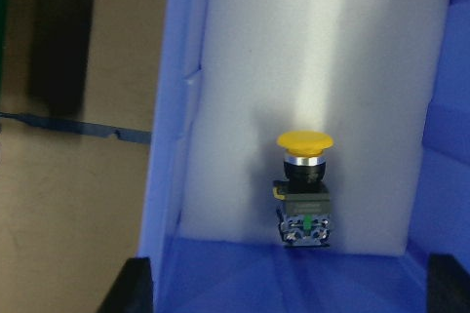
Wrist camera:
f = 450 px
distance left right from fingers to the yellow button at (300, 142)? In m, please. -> right by 0.020 metres
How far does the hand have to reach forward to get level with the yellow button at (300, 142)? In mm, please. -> 149 millimetres
